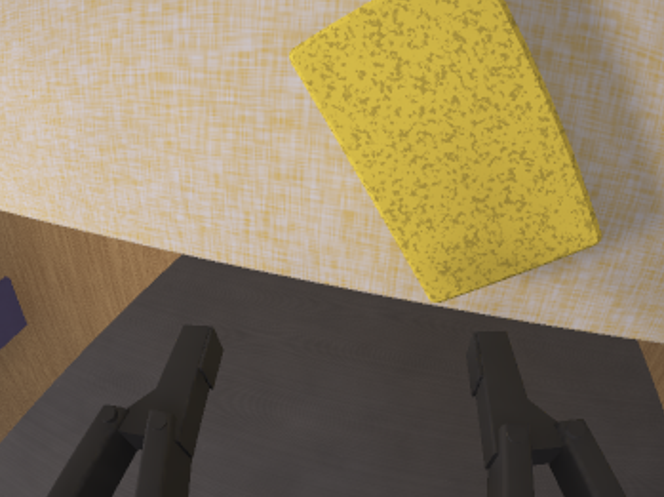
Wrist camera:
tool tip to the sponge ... 0.07 metres.
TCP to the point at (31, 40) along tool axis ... 0.13 metres.
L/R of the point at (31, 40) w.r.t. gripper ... Left.
